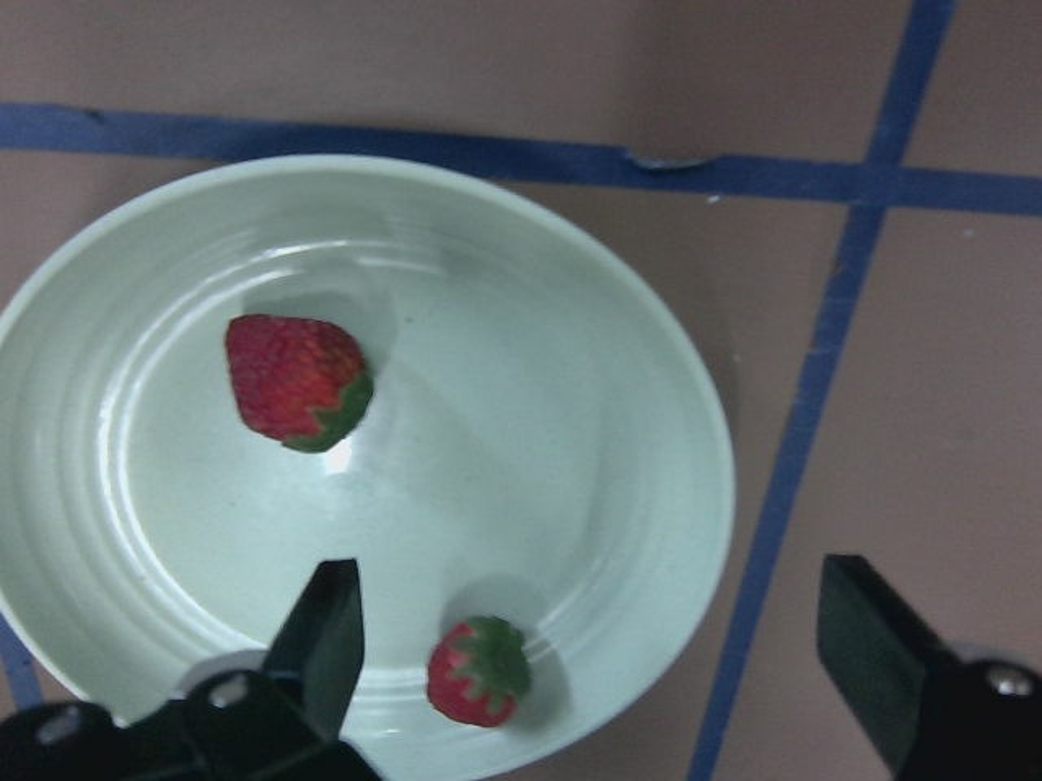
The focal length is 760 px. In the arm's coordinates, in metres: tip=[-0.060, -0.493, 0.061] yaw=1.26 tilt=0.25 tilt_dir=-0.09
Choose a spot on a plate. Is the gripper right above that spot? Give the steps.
Plate: at (533, 475)
Where the gripper would land: (567, 438)
Error right in the image ≈ -0.010 m
Error up in the image ≈ -0.012 m
Image right, in the arm's axes = (cos(yaw), sin(yaw)) = (cos(1.26), sin(1.26)) = (0.306, 0.952)
Image up, in the arm's axes = (-sin(yaw), cos(yaw)) = (-0.952, 0.306)
Move = error right × image right + error up × image up = -0.010 × (0.306, 0.952) + (-0.012) × (-0.952, 0.306) = (0.008, -0.013) m
Goal = tip + move = (-0.060, -0.493) + (0.008, -0.013) = (-0.052, -0.506) m
Distance to move = √(0.008² + (-0.013)²) = 0.015 m
Lined up (within 0.02 m)? 0.015 < 0.02, so yes
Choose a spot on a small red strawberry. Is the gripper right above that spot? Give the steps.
Small red strawberry: at (302, 383)
Where the gripper would land: (567, 438)
Error right in the image ≈ -0.064 m
Error up in the image ≈ 0.029 m
Image right, in the arm's axes = (cos(yaw), sin(yaw)) = (cos(1.26), sin(1.26)) = (0.306, 0.952)
Image up, in the arm's axes = (-sin(yaw), cos(yaw)) = (-0.952, 0.306)
Move = error right × image right + error up × image up = -0.064 × (0.306, 0.952) + 0.029 × (-0.952, 0.306) = (-0.047, -0.052) m
Goal = tip + move = (-0.060, -0.493) + (-0.047, -0.052) = (-0.107, -0.545) m
Distance to move = √((-0.047)² + (-0.052)²) = 0.070 m
Lined up (within 0.02 m)? 0.070 ≥ 0.02, so no
